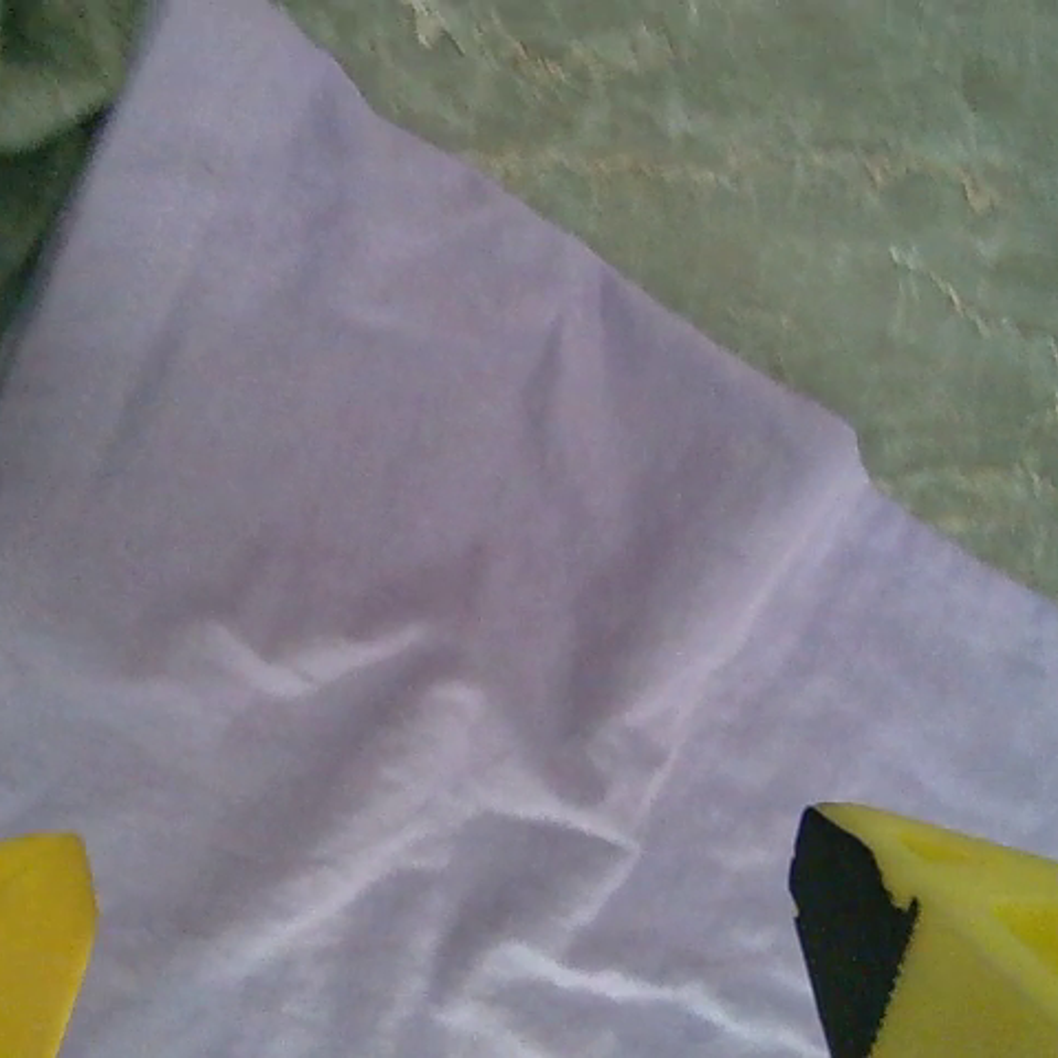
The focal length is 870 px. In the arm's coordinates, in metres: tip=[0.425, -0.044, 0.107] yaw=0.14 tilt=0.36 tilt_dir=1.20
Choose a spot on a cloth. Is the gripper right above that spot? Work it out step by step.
Cloth: pixel (435, 627)
Going straight down, the gripper lands at: (362, 637)
Error right in the picture ≈ 0.015 m
Error up in the picture ≈ 0.002 m
Picture right, in the arm's axes = (cos(yaw), sin(yaw)) = (cos(0.14), sin(0.14)) = (0.990, 0.140)
Picture up, in the arm's axes = (-sin(yaw), cos(yaw)) = (-0.140, 0.990)
Move = error right × picture right + error up × picture up = 0.015 × (0.990, 0.140) + 0.002 × (-0.140, 0.990) = (0.015, 0.004) m
Goal = tip + move = (0.425, -0.044) + (0.015, 0.004) = (0.440, -0.040) m
Length of the move = √(0.015² + 0.004²) = 0.016 m
Lined up (within 0.02 m)? 0.016 < 0.02, so yes
